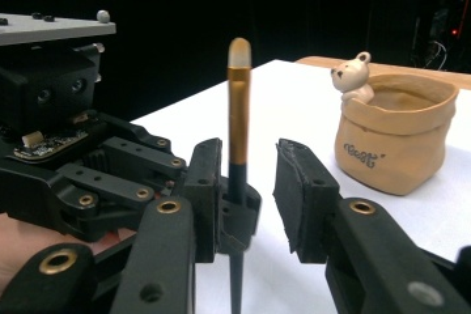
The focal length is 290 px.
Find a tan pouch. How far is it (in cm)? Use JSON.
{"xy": [391, 131], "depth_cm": 20.2}
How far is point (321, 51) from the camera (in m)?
1.416
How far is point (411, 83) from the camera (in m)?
0.236
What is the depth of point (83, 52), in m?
0.145
